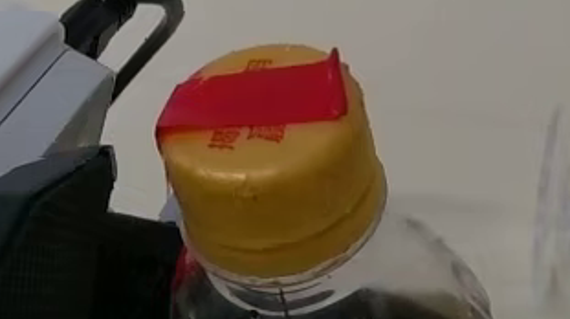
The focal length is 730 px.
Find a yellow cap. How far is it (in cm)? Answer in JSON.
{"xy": [275, 198], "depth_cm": 8.6}
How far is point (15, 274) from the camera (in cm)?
6.9
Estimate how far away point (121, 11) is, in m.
0.168
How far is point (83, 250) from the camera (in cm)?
8.6
